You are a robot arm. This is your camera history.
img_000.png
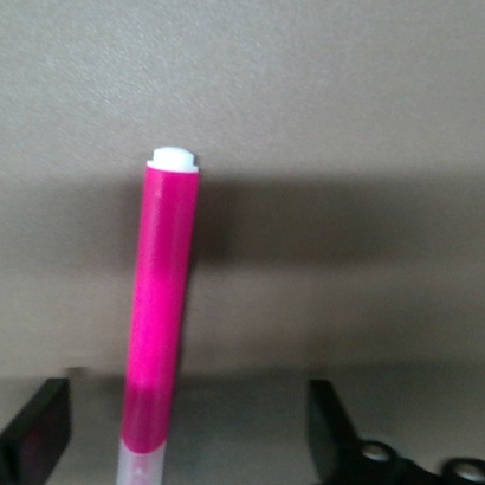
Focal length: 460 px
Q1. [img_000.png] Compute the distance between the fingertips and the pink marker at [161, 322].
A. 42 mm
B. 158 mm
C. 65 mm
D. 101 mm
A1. A.

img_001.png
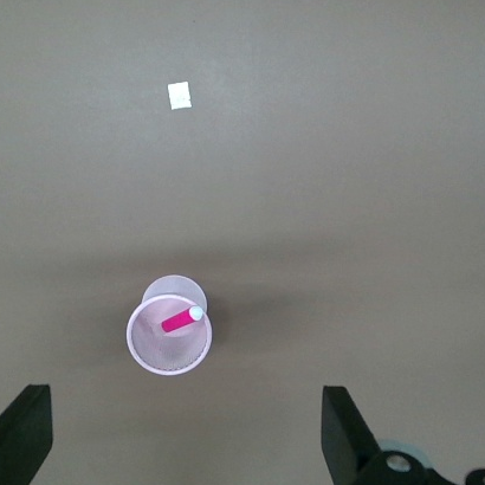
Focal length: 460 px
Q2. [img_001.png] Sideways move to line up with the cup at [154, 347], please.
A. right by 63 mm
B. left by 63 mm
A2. B.

